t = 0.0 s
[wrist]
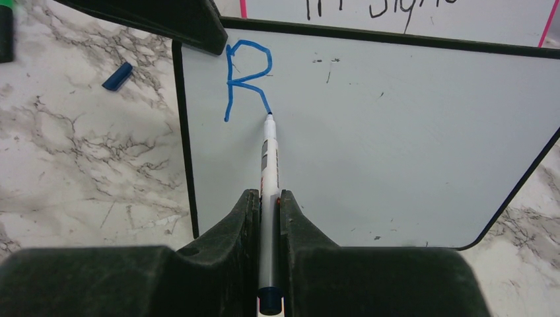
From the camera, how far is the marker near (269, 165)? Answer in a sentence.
Along the camera's viewing axis, the marker near (269, 165) is 0.159m out.

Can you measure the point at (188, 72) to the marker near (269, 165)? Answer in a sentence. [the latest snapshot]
The point at (188, 72) and the marker near (269, 165) sit about 0.083m from each other.

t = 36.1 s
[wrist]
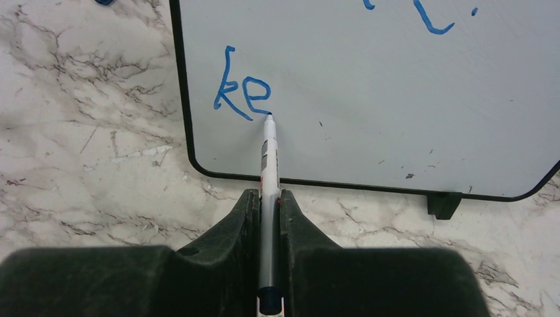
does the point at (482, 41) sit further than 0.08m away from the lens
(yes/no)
yes

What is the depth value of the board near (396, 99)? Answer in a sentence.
The z-distance from the camera to the board near (396, 99) is 0.195m.

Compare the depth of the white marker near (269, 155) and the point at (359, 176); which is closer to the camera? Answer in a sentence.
In the depth comparison of the white marker near (269, 155) and the point at (359, 176), the closer one is the white marker near (269, 155).

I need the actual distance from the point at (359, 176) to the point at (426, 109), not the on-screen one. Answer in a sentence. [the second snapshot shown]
distance from the point at (359, 176) to the point at (426, 109) is roughly 0.073m

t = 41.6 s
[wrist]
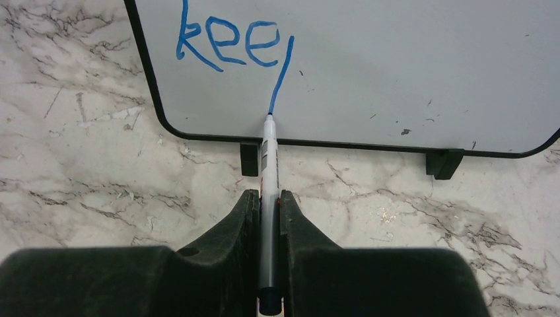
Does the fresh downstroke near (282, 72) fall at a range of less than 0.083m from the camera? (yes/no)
no

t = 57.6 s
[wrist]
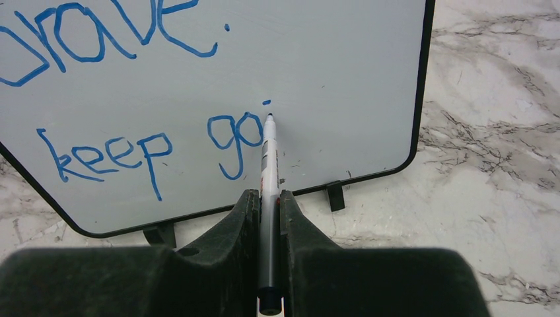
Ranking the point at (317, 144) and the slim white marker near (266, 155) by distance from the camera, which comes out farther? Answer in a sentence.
Of the point at (317, 144) and the slim white marker near (266, 155), the more remote from the camera is the point at (317, 144).

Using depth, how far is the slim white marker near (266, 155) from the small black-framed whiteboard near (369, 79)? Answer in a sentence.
The actual distance between the slim white marker near (266, 155) and the small black-framed whiteboard near (369, 79) is close to 0.088m.

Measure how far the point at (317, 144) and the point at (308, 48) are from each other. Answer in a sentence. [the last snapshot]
Taking depth into account, the point at (317, 144) and the point at (308, 48) are 0.072m apart.

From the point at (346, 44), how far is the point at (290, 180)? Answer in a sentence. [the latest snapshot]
Measured point to point, the point at (346, 44) and the point at (290, 180) are 0.112m apart.

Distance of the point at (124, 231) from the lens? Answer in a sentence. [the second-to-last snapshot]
The camera's distance to the point at (124, 231) comes out to 0.224m.

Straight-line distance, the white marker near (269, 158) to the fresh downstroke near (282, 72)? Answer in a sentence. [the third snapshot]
The straight-line distance between the white marker near (269, 158) and the fresh downstroke near (282, 72) is 0.059m.

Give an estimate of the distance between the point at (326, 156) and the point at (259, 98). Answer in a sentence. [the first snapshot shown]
The actual distance between the point at (326, 156) and the point at (259, 98) is close to 0.072m.

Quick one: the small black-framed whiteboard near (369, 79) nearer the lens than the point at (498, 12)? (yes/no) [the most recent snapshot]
yes

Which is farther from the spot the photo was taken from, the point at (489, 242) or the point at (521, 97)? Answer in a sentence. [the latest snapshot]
Given the point at (489, 242) and the point at (521, 97), the farther one from the lens is the point at (521, 97).

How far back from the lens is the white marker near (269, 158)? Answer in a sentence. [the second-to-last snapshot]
Relative to the camera, the white marker near (269, 158) sits at a depth of 0.162m.

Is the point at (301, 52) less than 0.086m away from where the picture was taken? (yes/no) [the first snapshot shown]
no

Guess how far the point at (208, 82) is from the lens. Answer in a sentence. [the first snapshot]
Seen from the camera, the point at (208, 82) lies at a depth of 0.188m.

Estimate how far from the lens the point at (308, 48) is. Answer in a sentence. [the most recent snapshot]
In camera coordinates, the point at (308, 48) has a depth of 0.176m.

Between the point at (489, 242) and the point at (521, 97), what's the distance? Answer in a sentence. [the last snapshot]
The segment joining the point at (489, 242) and the point at (521, 97) has a length of 0.161m.

